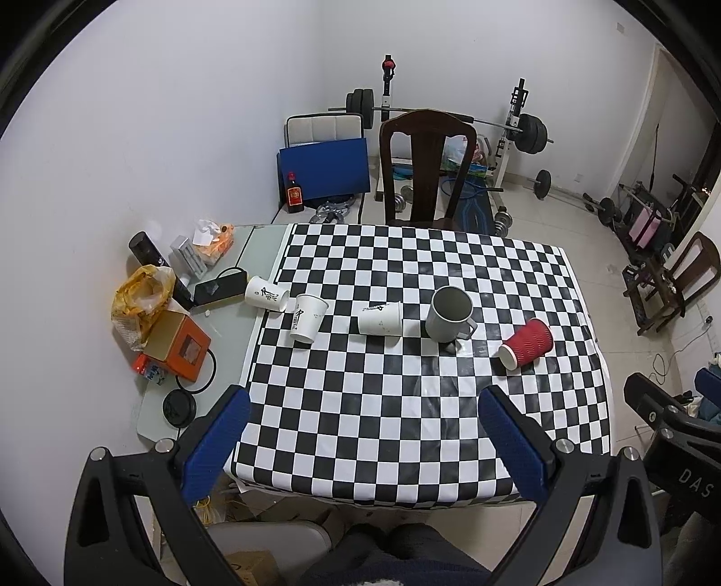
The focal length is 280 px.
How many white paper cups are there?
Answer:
There are three white paper cups.
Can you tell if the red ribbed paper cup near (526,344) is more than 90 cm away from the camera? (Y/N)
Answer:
N.
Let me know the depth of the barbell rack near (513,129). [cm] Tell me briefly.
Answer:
Roughly 154.7 cm.
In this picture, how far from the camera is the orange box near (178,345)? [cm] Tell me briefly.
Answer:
Around 48.7 cm.
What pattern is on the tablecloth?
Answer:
Checkered
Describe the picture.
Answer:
Two black and blue grippers reach toward a table with a black and white checkered cloth holding white paper cups, a grey mug and a red cup, with a wooden chair and a barbell rack behind it.
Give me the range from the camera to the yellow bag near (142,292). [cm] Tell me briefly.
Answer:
46.3 cm.
